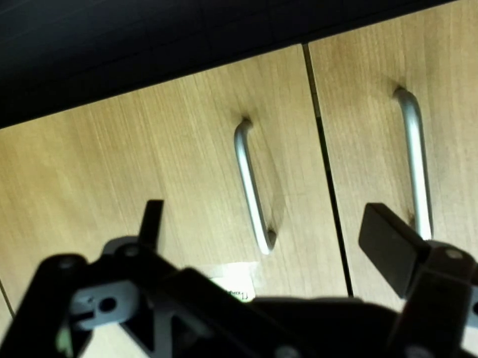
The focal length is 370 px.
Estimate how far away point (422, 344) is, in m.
0.07
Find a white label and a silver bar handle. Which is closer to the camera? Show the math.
White label: at (238, 285), depth ≈ 33.3 cm
Silver bar handle: at (251, 184), depth ≈ 26.9 cm
Compare the depths: 26.9 < 33.3
Answer: silver bar handle
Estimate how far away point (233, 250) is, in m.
0.32
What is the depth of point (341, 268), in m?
0.30
